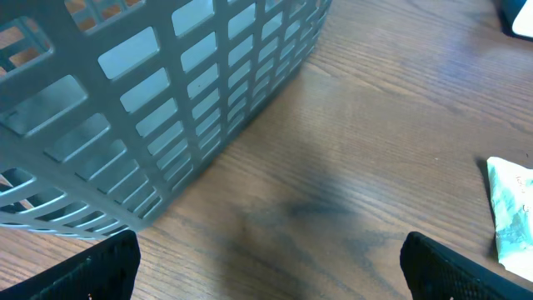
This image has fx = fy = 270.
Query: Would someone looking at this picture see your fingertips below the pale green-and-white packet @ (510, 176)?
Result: Yes.
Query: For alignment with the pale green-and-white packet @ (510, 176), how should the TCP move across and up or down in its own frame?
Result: Move the gripper 25.4 cm right and 7.6 cm down.
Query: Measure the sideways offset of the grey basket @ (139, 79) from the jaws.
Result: From here, 5.9 cm left.
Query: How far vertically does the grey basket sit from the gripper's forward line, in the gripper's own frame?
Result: 4.7 cm up relative to the gripper axis.
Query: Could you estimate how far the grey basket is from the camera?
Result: Maybe 12.4 cm.
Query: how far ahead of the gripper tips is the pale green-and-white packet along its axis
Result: The pale green-and-white packet is 17.1 cm ahead.
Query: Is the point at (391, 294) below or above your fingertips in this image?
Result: In the image, the point at (391, 294) is below the fingertips.
